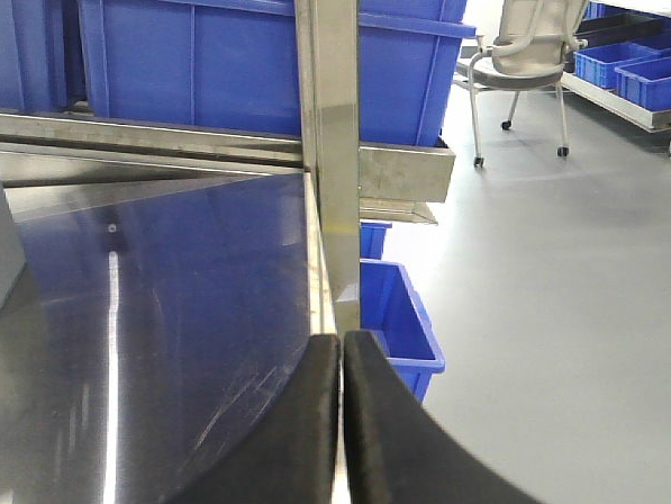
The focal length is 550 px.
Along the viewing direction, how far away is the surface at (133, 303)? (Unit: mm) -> approx. 401 mm
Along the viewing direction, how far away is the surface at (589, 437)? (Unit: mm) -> approx. 1297 mm
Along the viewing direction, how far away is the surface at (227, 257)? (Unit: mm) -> approx. 461 mm
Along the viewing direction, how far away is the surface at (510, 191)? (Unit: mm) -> approx. 2464 mm
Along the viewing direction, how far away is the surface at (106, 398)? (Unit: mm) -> approx. 316 mm
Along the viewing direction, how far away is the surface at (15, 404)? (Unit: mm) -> approx. 312 mm
